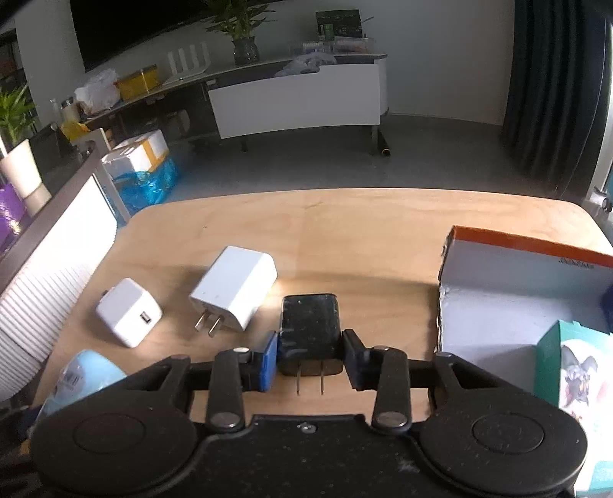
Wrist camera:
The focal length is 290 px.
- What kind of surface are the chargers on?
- They are on a light wooden tabletop.
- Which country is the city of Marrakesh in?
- Morocco
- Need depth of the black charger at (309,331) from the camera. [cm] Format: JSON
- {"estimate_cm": 13.0}
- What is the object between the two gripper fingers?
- It is a black plug-in charger with metal prongs.
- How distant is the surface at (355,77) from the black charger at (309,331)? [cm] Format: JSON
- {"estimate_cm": 88.9}
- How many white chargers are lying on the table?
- Two
